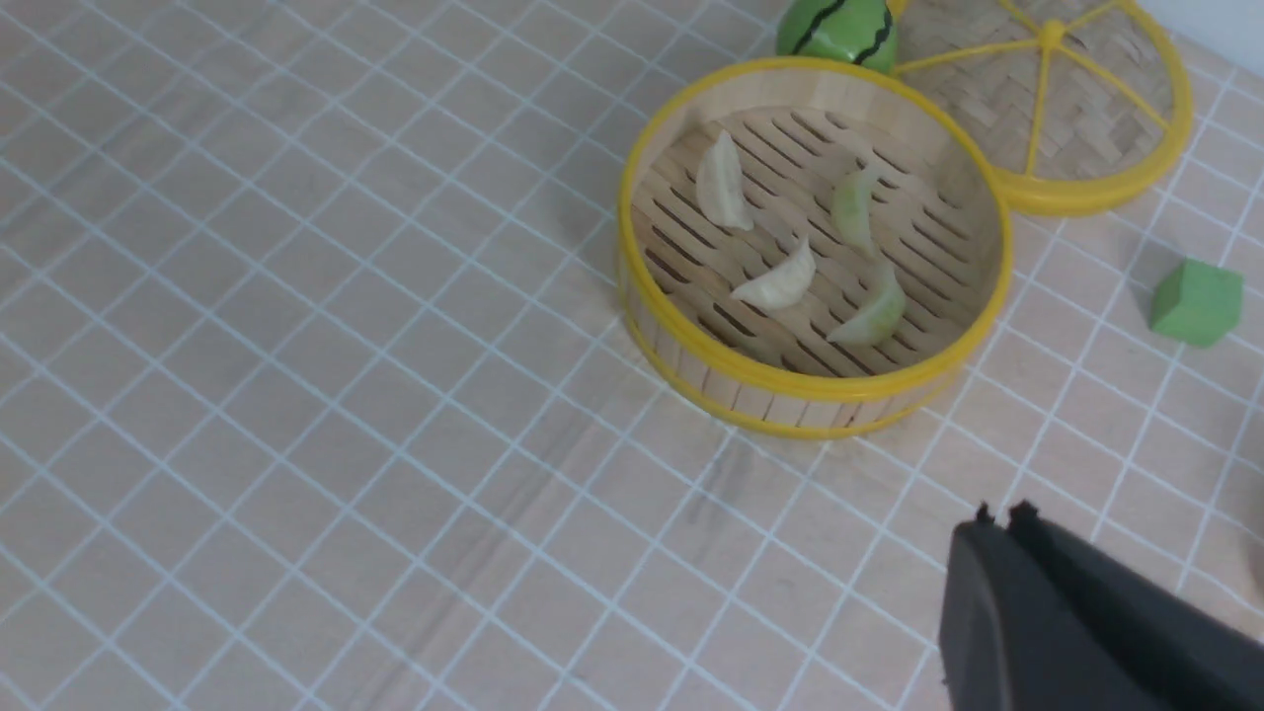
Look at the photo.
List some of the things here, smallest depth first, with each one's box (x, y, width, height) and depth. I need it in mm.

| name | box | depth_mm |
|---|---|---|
| white dumpling | [731, 236, 85, 74] | 500 |
| green block | [1150, 258, 93, 90] | 522 |
| white dumpling | [696, 130, 57, 100] | 525 |
| bamboo steamer basket | [618, 57, 394, 381] | 571 |
| woven steamer lid | [894, 0, 298, 215] | 585 |

